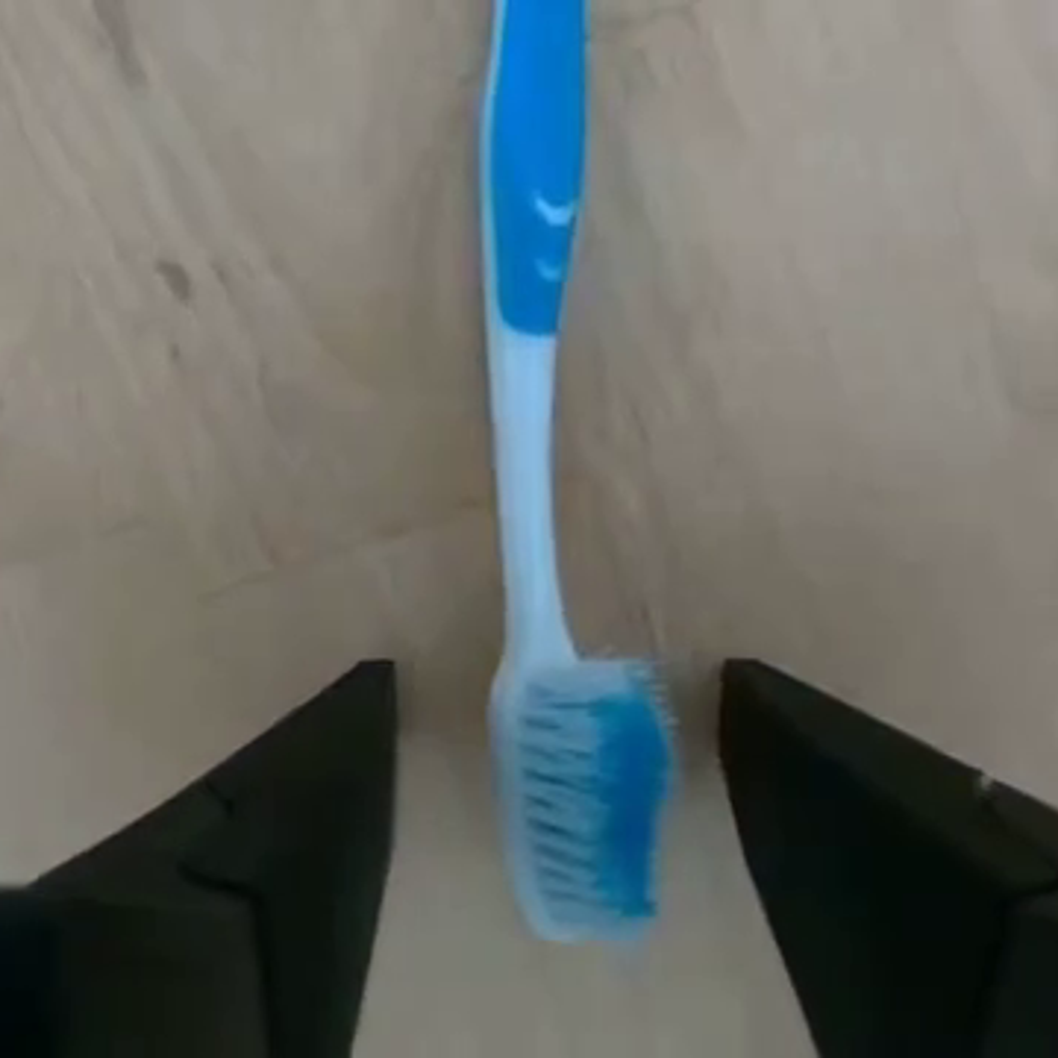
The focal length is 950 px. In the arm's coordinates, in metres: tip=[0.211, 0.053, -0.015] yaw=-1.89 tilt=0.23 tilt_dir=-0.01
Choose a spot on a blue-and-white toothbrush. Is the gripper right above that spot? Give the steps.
Blue-and-white toothbrush: pixel (533, 442)
Spot straight below the gripper: (558, 693)
Error right in the image ~ -0.003 m
Error up in the image ~ 0.029 m
Image right, in the arm's axes = (cos(yaw), sin(yaw)) = (cos(-1.89), sin(-1.89)) = (-0.314, -0.949)
Image up, in the arm's axes = (-sin(yaw), cos(yaw)) = (0.949, -0.314)
Move = error right * image right + error up * image up = -0.003 * (-0.314, -0.949) + 0.029 * (0.949, -0.314) = (0.028, -0.006) m
Target = tip + move = (0.211, 0.053) + (0.028, -0.006) = (0.239, 0.047) m
Length of the move = sqrt(0.028**2 + (-0.006)**2) = 0.029 m
Lined up (within 0.02 m)? 0.029 >= 0.02, so no
